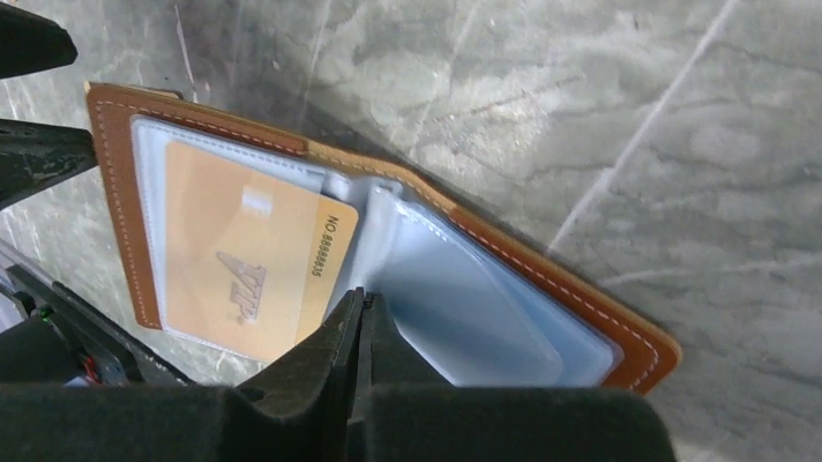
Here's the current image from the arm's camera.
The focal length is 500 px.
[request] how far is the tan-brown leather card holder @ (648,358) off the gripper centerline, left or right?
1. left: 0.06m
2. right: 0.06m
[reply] 2
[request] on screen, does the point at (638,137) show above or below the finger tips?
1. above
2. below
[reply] 1
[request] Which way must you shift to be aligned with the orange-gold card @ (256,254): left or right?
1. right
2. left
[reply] 2
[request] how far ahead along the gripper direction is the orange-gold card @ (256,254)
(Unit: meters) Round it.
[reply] 0.01m
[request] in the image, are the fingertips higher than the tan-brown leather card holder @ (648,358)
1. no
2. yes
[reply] 2
